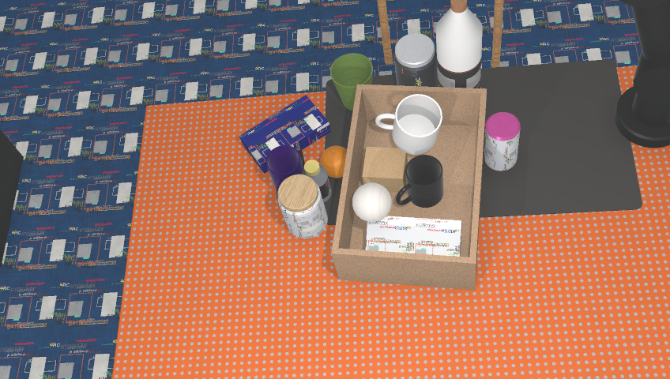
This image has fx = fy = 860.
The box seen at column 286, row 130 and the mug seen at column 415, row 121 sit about 0.27 meters from each other.
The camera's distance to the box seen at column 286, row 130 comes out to 1.80 meters.
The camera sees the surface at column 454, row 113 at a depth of 1.76 meters.
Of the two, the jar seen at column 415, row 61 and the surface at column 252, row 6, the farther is the surface at column 252, row 6.
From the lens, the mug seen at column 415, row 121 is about 1.73 meters away.
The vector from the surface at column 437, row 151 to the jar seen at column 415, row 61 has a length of 0.19 meters.
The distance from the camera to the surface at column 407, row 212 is 1.71 meters.
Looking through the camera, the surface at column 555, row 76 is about 1.83 meters away.
